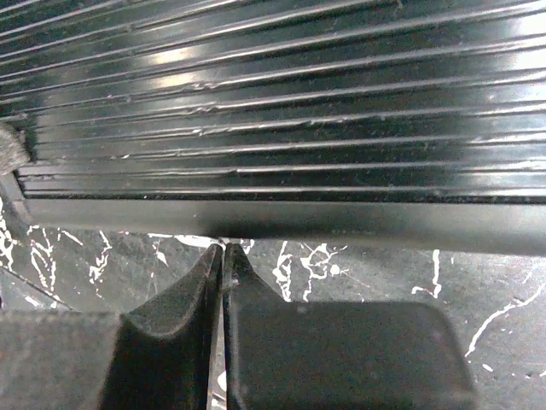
Input: Distance of pixel (x=239, y=161) from the lens?
Output: Around 8 cm
Input: Is pixel (x=38, y=199) further back in the scene than pixel (x=367, y=73)?
Output: Yes
Input: Along the viewing direction, how far away is pixel (x=339, y=108)?
Output: Around 7 cm
Input: How far is pixel (x=394, y=128) from where the picture was taken?
Output: Around 7 cm
Input: From this vantage point, how far off is pixel (x=224, y=136)?
Output: Around 8 cm
Input: How far is it from pixel (x=367, y=73) over to pixel (x=536, y=222)?
Output: Around 4 cm
Input: What's the depth of pixel (x=536, y=222) in this frame?
Output: Around 7 cm
